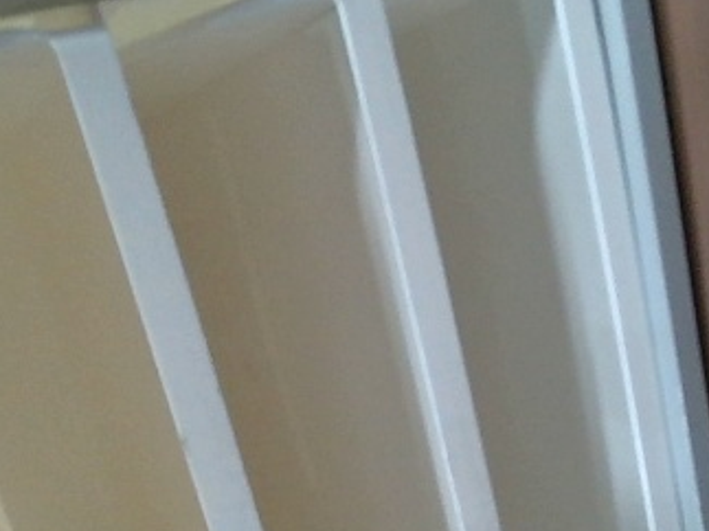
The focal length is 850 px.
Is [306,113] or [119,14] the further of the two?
[306,113]

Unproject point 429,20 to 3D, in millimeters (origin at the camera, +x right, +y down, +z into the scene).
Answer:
(26, -83, 299)

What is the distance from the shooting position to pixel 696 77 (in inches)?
9.48

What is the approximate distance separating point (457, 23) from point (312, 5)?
0.088 meters

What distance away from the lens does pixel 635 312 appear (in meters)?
0.255

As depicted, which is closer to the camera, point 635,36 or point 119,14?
point 119,14

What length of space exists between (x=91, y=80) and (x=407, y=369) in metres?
0.111

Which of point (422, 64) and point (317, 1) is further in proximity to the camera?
point (422, 64)

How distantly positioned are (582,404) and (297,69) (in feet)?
0.469

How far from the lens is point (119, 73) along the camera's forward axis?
182 mm

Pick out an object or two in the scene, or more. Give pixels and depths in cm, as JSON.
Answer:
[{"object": "drawer", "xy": [407, 391], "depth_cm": 24.0}]

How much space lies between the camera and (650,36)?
0.811ft

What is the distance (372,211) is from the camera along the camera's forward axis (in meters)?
0.229

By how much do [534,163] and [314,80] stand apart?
8.0 cm

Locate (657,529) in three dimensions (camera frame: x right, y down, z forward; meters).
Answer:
(0.098, 0.085, 0.264)

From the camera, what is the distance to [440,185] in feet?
1.076

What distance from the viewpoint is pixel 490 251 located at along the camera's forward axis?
1.018ft

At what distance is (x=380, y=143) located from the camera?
219mm
